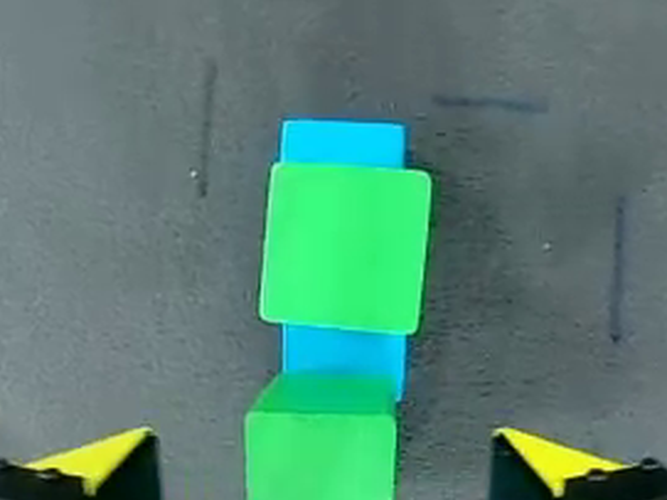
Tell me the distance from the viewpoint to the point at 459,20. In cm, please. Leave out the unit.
14.7
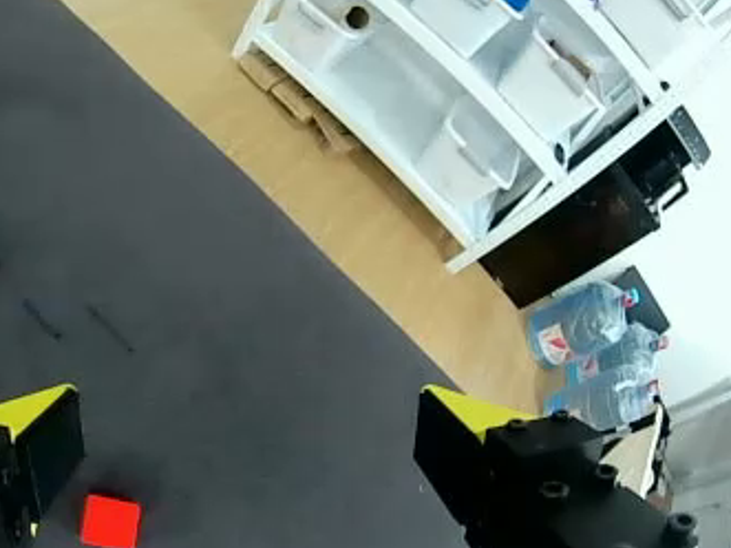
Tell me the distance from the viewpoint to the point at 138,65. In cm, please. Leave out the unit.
124.6
